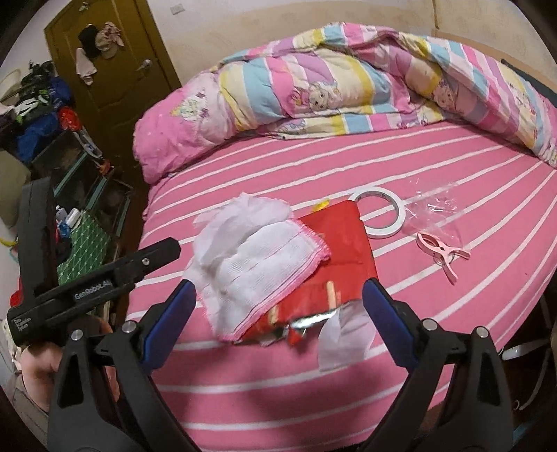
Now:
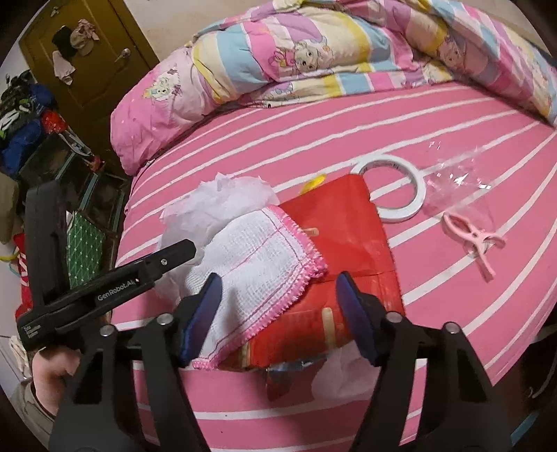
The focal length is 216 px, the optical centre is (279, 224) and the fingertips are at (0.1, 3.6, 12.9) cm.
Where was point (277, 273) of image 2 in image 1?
[299, 258]
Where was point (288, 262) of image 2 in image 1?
[307, 251]
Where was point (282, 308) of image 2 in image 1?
[302, 279]
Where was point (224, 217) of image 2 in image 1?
[257, 224]
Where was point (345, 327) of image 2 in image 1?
[341, 294]
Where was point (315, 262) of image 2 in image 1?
[324, 250]
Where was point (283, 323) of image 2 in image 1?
[302, 290]
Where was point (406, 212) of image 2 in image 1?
[387, 231]
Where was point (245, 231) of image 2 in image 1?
[275, 233]
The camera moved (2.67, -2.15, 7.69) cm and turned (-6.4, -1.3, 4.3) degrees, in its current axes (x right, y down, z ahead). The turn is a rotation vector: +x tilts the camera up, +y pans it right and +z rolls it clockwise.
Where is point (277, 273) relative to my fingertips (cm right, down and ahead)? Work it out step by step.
Same point in image 1: (299, 258)
Lens distortion: small
Without the rotation = (299, 258) rotated by (6.4, 1.3, -4.3) degrees = (305, 232)
Shift in y = 232 - 273 = -41 px
Pixels from centre = 232 - 224 = 8 px
Depth = (focal length * move down - pixels from centre * move ahead) / shift = (216 * (-2.15) - 8 * 7.69) / (-41) = (-464.4 - 61.52) / (-41) = -525.92 / (-41) = 12.8 cm
Right of the camera = (x - centre x) * depth / focal length = (277 - 279) * 12.8 / 216 = -0.1 cm
Down from the camera = (y - centre y) * depth / focal length = (273 - 224) * 12.8 / 216 = 2.9 cm
Offset = (right, down, depth) - fingertips = (-0.1, 2.9, 12.8) - (0.1, 3.6, 12.9) = (-0.2, -0.7, -0.1) cm
Between the fingers? yes
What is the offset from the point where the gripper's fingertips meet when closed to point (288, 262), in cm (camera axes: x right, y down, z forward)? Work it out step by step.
Same point in image 1: (307, 251)
Lens distortion: small
Without the rotation = (307, 251) rotated by (6.4, 1.3, -4.3) degrees = (313, 224)
Shift in y = 224 - 262 = -38 px
Pixels from centre = 224 - 224 = 0 px
Depth = (focal length * move down - pixels from centre * move ahead) / shift = (216 * (-2.15) - 0 * 7.69) / (-38) = (-464.4 - 0) / (-38) = -464.4 / (-38) = 12.2 cm
Right of the camera = (x - centre x) * depth / focal length = (288 - 279) * 12.2 / 216 = 0.5 cm
Down from the camera = (y - centre y) * depth / focal length = (262 - 224) * 12.2 / 216 = 2.1 cm
Offset = (right, down, depth) - fingertips = (0.5, 2.1, 12.2) - (0.1, 3.6, 12.9) = (0.4, -1.5, -0.7) cm
Between the fingers? maybe
